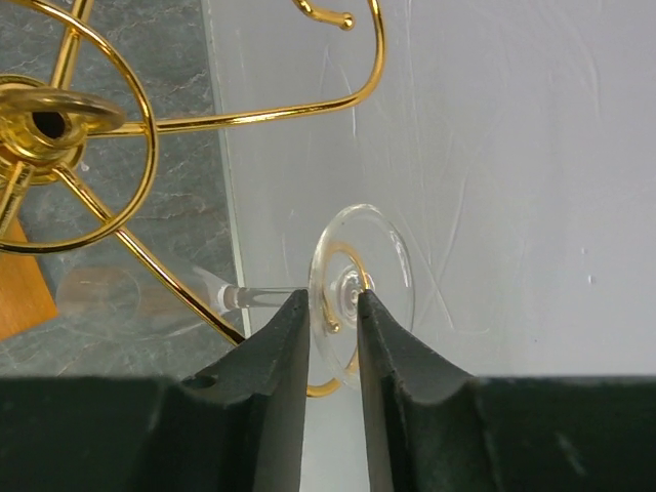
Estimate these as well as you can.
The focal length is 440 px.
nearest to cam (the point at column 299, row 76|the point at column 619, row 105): The point at column 619, row 105
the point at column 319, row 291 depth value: 15.3 centimetres
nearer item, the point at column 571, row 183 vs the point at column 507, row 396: The point at column 507, row 396
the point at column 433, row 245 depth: 40.3 centimetres
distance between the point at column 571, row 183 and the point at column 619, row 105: 6.0 centimetres
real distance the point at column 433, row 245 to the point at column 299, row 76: 23.6 centimetres
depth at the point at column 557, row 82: 31.9 centimetres
